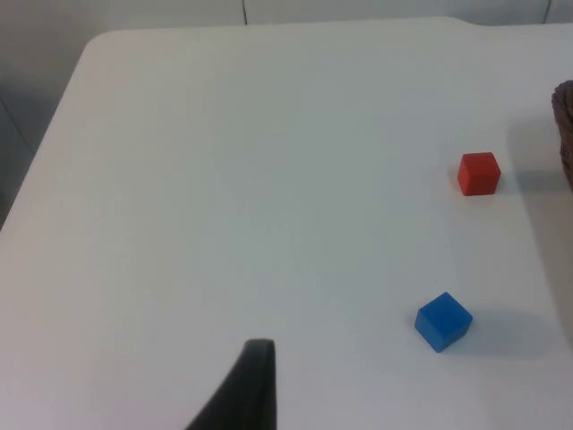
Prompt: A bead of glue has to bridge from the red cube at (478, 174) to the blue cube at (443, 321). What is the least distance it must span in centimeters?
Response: ~13 cm

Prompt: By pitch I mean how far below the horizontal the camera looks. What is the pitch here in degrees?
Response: ~49 degrees

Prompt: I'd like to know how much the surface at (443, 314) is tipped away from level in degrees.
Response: ~1 degree

